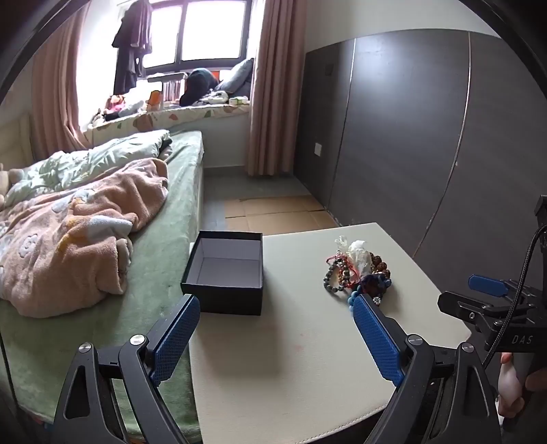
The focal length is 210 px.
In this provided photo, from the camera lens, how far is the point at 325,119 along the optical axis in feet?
4.002

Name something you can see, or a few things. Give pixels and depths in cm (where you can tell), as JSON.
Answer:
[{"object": "green sheet", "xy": [178, 219], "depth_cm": 45.1}, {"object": "dark grey wardrobe", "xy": [410, 137], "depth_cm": 64.0}, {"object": "rumpled pink fleece blanket", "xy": [79, 239]}]

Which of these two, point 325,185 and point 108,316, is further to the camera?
point 325,185

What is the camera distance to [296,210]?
1374 millimetres

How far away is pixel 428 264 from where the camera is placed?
0.648m

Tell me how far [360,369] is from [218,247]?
0.279m

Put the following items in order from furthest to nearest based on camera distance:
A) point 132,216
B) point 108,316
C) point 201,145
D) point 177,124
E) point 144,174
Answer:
1. point 177,124
2. point 201,145
3. point 144,174
4. point 132,216
5. point 108,316

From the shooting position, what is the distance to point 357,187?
1043 mm

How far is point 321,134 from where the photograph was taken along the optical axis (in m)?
1.314

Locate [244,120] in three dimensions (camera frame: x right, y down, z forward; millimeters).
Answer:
(-249, -954, 1522)

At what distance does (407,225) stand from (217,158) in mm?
1525

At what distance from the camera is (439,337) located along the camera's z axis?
0.232 metres

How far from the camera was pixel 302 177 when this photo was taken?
1722 mm

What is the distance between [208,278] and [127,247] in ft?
0.566

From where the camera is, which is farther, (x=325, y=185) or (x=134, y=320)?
(x=325, y=185)

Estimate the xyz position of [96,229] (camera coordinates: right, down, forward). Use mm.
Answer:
(-304, -13, 264)

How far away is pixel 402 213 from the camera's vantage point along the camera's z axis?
0.764 meters

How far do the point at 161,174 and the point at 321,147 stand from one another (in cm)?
110.3
